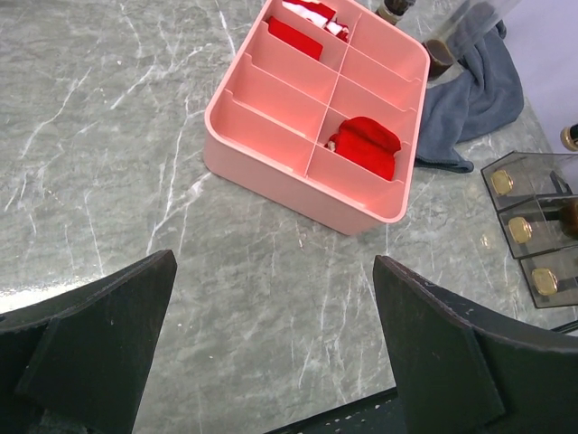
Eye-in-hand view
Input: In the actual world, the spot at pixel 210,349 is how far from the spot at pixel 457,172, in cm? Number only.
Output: 46.1
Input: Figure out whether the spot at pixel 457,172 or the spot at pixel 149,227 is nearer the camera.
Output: spot at pixel 149,227
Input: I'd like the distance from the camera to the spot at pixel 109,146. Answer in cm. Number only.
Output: 38.0
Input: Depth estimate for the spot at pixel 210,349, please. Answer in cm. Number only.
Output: 35.0
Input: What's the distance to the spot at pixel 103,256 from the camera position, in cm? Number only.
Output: 34.2
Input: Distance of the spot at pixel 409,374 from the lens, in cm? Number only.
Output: 10.3
